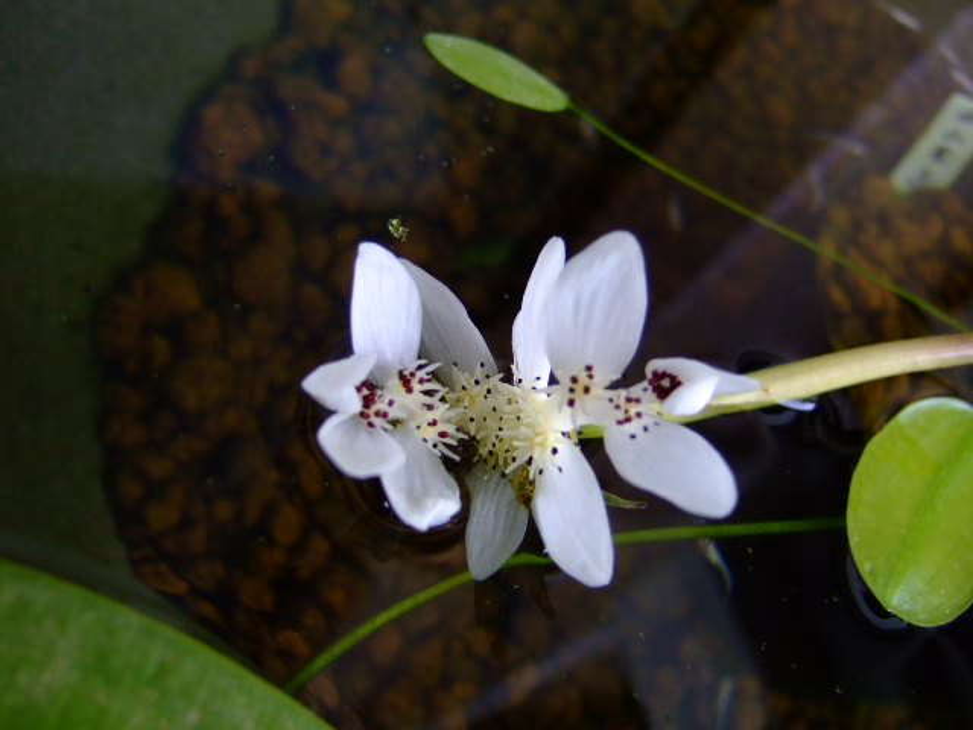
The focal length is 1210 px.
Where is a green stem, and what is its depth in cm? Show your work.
Location: (538, 558)
Edge pixels: (283, 686), (839, 517)
Size in the image = √((839 - 283)² + (686 - 517)²) = 581 px
Real size ≈ 8.4 cm
Distance = focal length × real size / size in the image = 1210 × 8.4 / 581 = 17.5 cm
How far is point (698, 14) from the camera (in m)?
0.23
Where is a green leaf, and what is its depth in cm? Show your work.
Location: (496, 72)
Edge pixels: (423, 38), (567, 107)
Size in the image = √((567 - 423)² + (107 - 38)²) = 160 px
Real size ≈ 2.6 cm
Distance = focal length × real size / size in the image = 1210 × 2.6 / 160 = 19.7 cm
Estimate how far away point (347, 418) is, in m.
0.15
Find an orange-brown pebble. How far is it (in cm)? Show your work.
Location: (166, 294)
Edge pixels: (131, 285), (201, 303)
Size in the image = √((201 - 131)² + (303 - 285)²) = 72 px
Real size ≈ 1.1 cm
Distance = focal length × real size / size in the image = 1210 × 1.1 / 72 = 18.5 cm
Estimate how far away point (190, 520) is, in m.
0.18
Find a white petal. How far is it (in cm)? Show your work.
Location: (535, 315)
Edge pixels: (526, 382), (551, 239)
Size in the image = √((551 - 526)² + (382 - 239)²) = 145 px
Real size ≈ 1.9 cm
Distance = focal length × real size / size in the image = 1210 × 1.9 / 145 = 15.9 cm
